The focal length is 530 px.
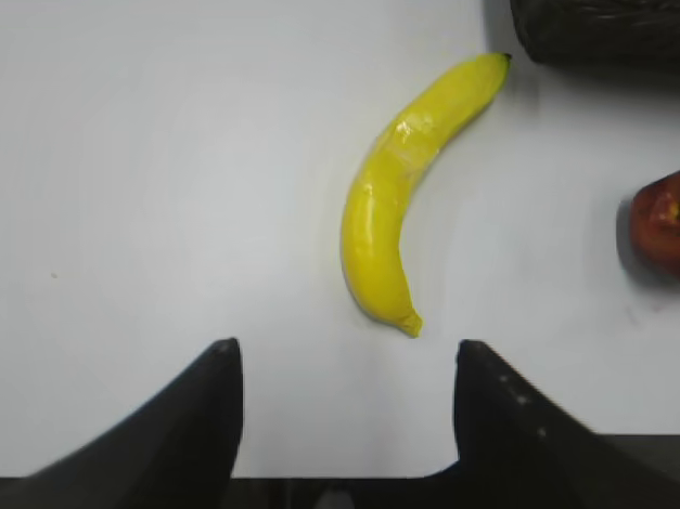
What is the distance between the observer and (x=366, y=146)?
326mm

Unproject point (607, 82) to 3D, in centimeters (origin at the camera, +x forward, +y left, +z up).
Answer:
(34.3, -17.3, 11.1)

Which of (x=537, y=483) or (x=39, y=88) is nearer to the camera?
(x=537, y=483)

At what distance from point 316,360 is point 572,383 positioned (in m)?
0.151

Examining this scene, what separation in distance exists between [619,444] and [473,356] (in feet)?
0.878

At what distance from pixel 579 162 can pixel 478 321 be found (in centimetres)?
12.0

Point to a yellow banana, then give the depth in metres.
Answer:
(408, 187), 0.292 metres

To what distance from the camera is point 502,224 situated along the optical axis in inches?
12.81

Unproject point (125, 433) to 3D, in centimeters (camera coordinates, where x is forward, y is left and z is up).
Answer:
(8.0, 3.2, -2.6)

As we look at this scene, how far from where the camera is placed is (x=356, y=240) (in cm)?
28.6

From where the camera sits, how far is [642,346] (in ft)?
1.061

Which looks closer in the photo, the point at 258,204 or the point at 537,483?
the point at 537,483

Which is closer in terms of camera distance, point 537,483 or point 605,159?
point 537,483

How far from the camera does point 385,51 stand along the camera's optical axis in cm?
33.5

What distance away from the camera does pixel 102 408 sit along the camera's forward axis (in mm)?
293

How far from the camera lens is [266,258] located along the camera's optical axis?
1.023ft

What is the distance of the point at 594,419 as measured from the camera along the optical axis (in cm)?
31.7

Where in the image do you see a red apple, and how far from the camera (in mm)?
(657, 222), 300 mm

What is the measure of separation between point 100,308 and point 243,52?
0.567ft
